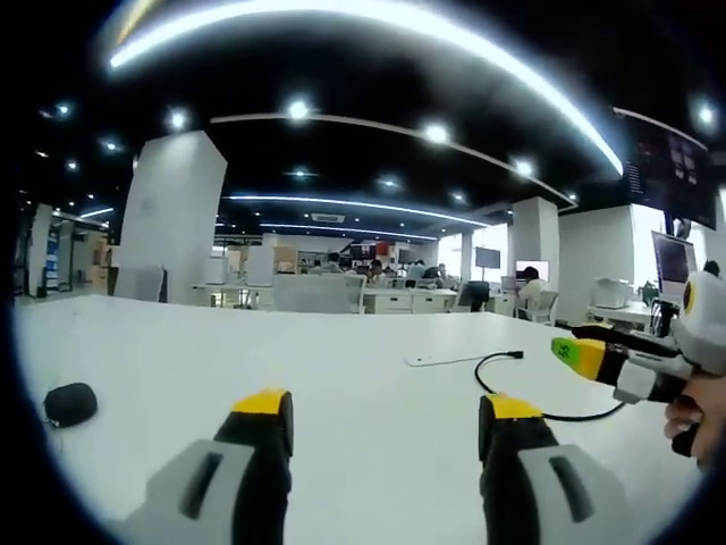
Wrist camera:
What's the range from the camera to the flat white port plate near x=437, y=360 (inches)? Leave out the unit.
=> 19.3
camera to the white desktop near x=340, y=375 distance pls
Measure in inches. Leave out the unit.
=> 15.9
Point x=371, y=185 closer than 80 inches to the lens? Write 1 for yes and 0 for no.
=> 0
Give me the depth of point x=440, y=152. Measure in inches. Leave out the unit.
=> 129.4
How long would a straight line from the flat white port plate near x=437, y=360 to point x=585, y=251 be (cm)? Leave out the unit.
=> 544.6
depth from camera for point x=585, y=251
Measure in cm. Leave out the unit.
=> 374.2
